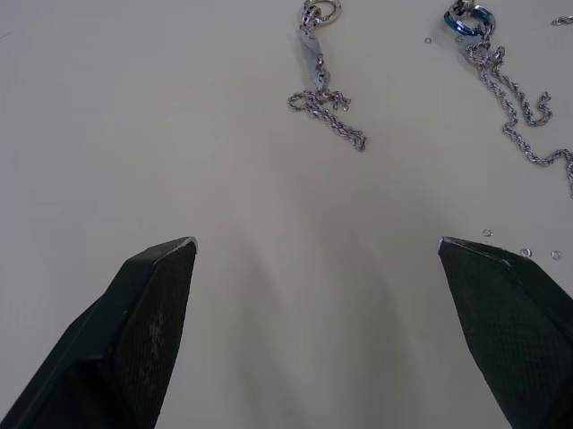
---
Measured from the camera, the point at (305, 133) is 170 mm away.
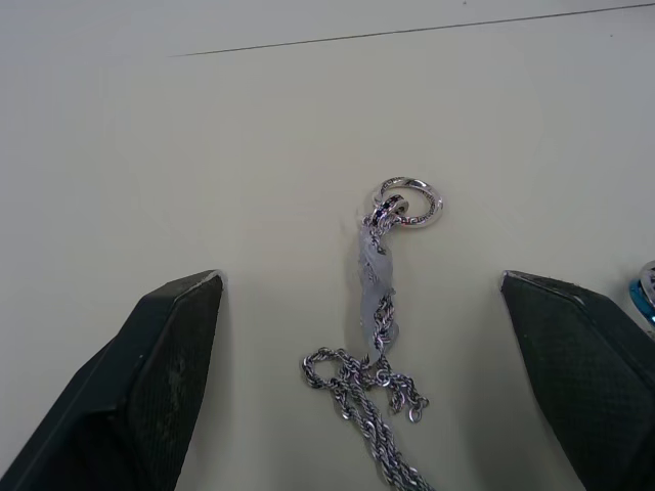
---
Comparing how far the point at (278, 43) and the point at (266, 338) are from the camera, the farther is the point at (278, 43).
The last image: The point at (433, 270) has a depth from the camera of 107 mm.
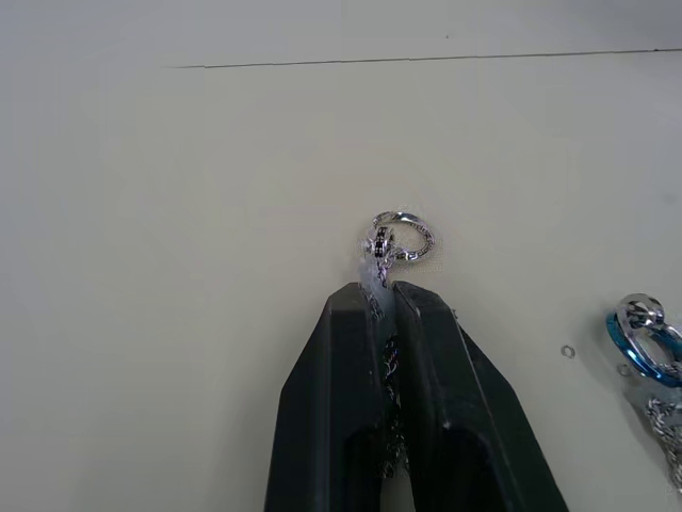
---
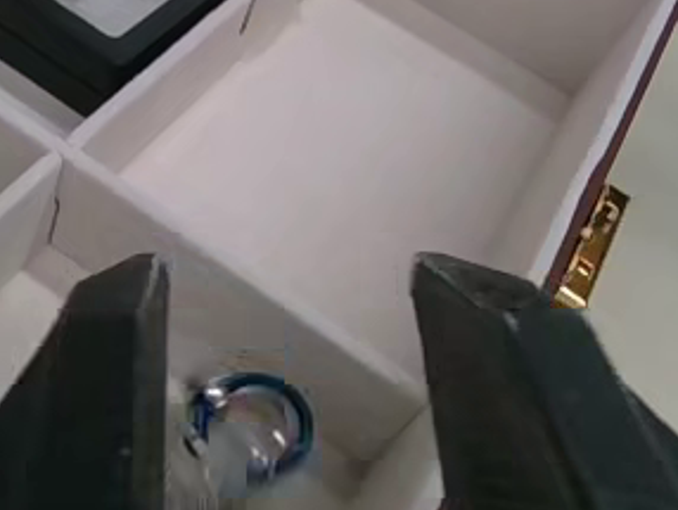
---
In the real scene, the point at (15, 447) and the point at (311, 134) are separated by 183 mm, point to point.
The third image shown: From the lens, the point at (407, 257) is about 113 mm away.
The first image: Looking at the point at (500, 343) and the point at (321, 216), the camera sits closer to the point at (500, 343).
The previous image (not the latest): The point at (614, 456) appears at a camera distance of 92 mm.
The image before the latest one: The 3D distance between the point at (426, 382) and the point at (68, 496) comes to 78 mm.
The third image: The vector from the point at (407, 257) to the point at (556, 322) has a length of 43 mm.
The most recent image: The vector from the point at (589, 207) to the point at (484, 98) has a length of 88 mm.
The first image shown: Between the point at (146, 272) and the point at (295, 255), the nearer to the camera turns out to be the point at (146, 272).
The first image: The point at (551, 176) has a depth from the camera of 142 mm.
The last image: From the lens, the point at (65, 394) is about 71 mm away.
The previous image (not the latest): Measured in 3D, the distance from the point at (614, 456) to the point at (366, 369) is 69 mm.
